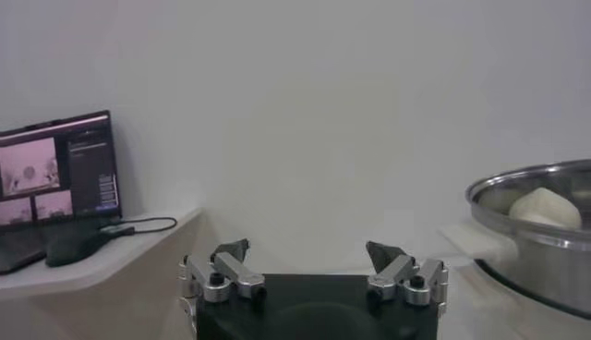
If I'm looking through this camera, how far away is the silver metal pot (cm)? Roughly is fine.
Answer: 25 cm
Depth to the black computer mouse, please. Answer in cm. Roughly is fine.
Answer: 45 cm
